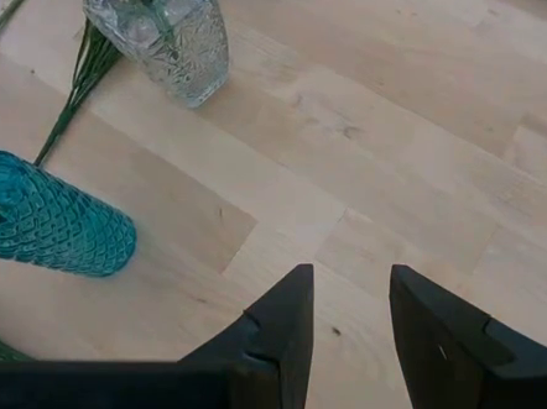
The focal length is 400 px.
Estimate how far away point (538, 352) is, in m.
0.062
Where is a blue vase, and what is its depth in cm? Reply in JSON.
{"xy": [56, 230], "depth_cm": 22.4}
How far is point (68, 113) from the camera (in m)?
0.339
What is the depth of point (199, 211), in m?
0.309
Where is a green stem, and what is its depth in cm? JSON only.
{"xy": [6, 14], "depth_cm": 38.1}
